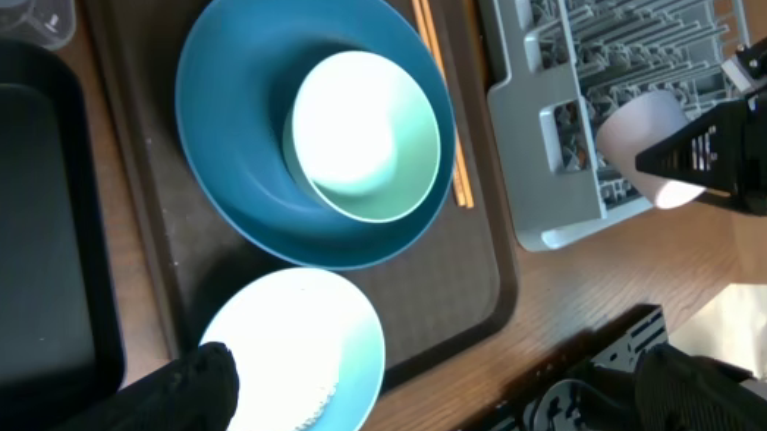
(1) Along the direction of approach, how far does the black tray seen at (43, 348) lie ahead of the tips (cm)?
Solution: Roughly 11 centimetres ahead of the tips.
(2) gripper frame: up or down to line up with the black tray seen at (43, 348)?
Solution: It's down in the gripper's frame.
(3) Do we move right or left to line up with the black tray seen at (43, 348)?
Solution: Left, that's it.
